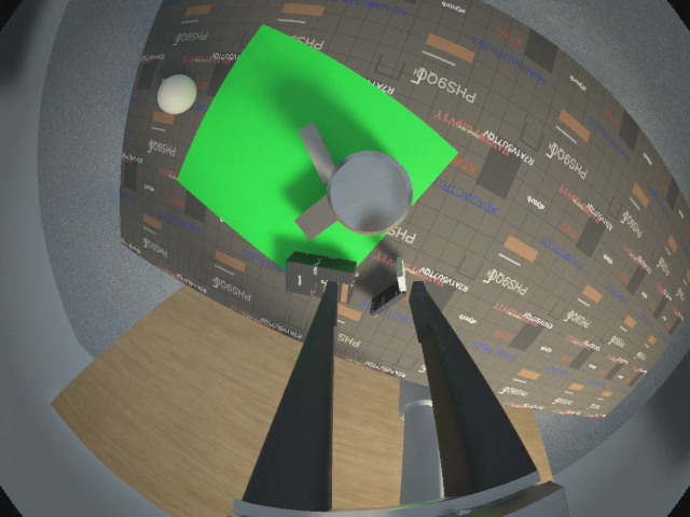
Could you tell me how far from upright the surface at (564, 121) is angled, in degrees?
90
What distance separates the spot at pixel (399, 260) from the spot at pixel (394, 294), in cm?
4.4
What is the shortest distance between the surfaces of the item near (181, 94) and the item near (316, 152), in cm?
17.0
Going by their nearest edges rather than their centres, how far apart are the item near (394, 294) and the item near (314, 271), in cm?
2.9
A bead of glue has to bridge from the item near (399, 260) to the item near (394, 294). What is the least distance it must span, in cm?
1.1
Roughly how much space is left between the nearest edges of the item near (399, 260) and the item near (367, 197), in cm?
7.0
